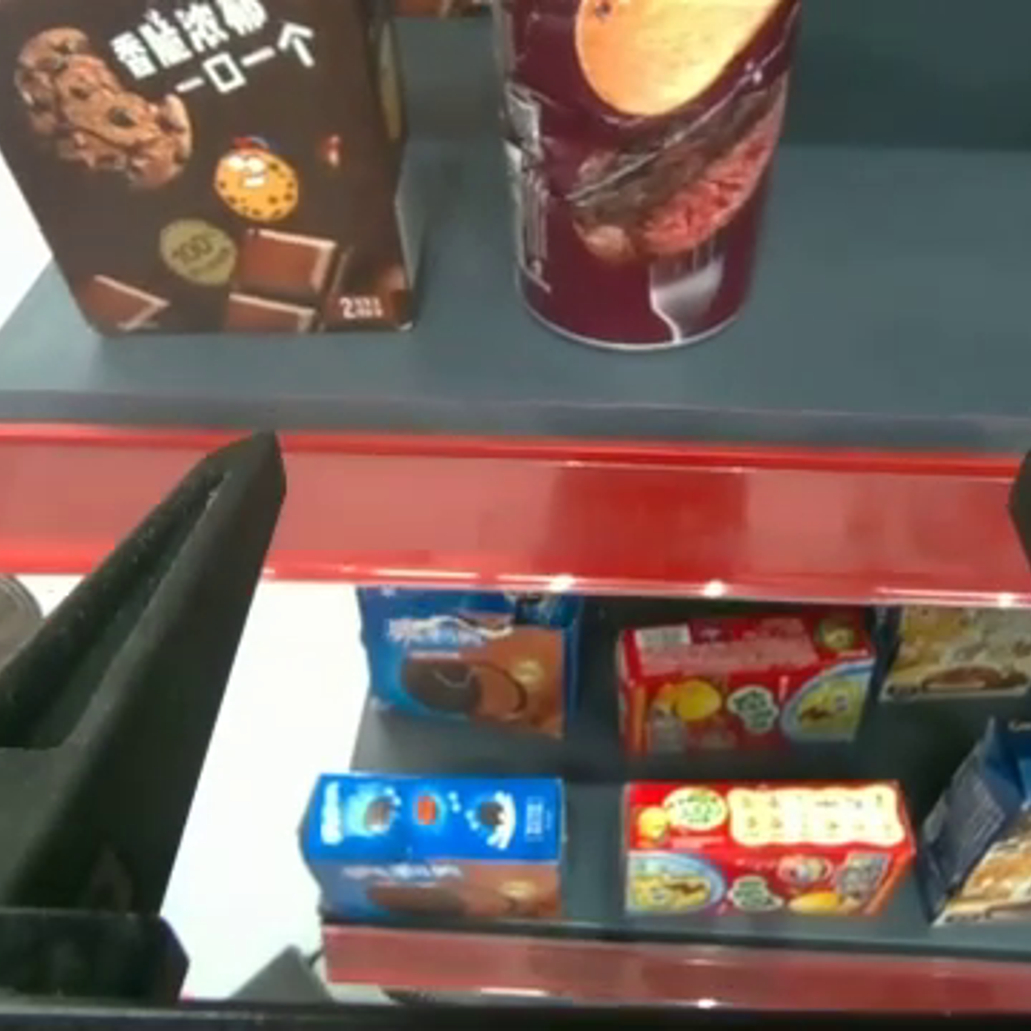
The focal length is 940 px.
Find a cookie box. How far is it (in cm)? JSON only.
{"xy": [734, 846], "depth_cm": 49.0}
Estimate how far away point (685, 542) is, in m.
0.228
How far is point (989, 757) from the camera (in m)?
0.465
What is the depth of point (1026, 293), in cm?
27.3
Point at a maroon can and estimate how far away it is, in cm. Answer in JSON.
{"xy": [645, 81], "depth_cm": 19.4}
